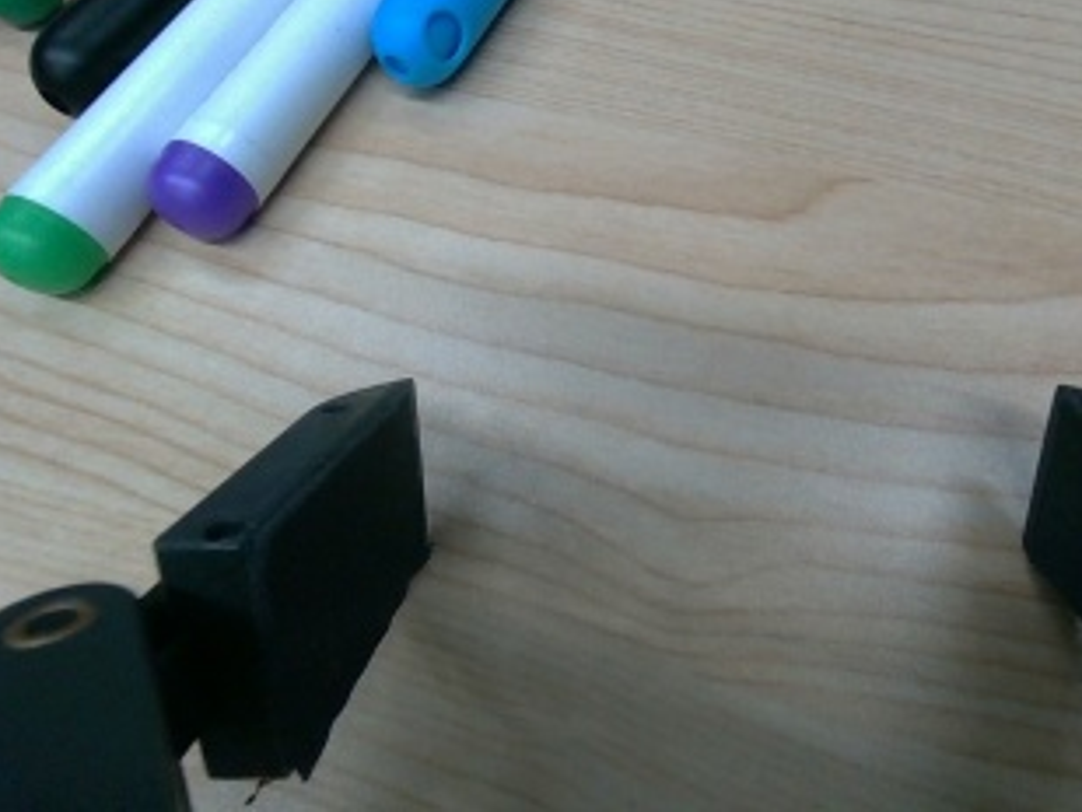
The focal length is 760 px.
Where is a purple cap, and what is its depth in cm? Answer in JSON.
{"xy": [204, 201], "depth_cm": 11.7}
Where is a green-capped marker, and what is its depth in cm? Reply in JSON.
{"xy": [40, 250], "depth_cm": 11.2}
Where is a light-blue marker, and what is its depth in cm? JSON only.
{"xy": [453, 15], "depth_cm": 13.3}
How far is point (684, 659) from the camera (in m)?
0.096
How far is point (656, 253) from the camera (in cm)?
12.5
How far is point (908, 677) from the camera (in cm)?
9.5
